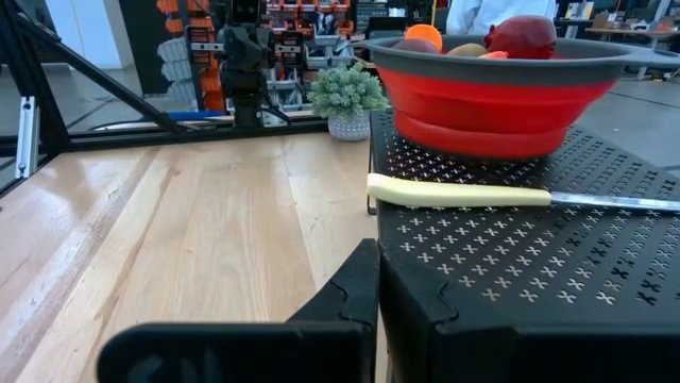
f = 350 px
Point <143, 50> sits 405 centimetres from the camera.
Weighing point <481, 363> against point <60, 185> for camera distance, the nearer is point <481, 363>.
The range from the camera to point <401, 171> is 26 centimetres.
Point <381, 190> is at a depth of 21 centimetres.
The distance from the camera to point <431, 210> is 21 centimetres.
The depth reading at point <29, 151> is 58 centimetres.
